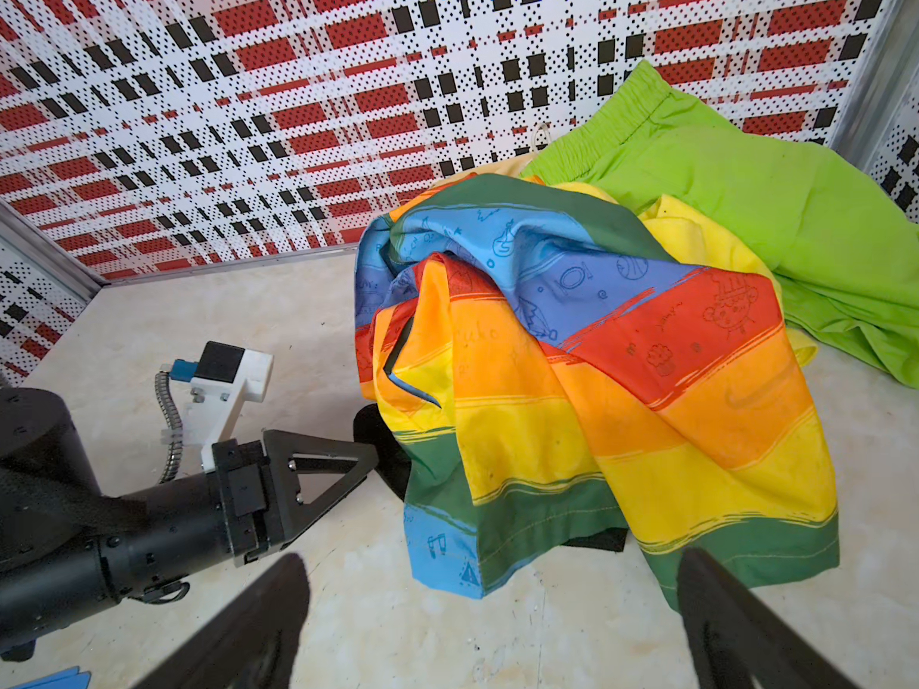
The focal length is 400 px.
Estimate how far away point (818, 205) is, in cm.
38.1
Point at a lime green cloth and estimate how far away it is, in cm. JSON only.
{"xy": [890, 294], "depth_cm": 34.6}
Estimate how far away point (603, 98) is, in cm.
49.4
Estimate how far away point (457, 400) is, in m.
0.241
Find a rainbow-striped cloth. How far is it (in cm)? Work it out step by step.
Pixel: (583, 378)
Endpoints: (395, 434), (788, 342)
Size in the image = sqrt((788 - 395)^2 + (434 - 342)^2) = 404 px
Real size: about 26.9 cm
Depth = focal length * real size / size in the image = 400 * 26.9 / 404 = 26.6 cm
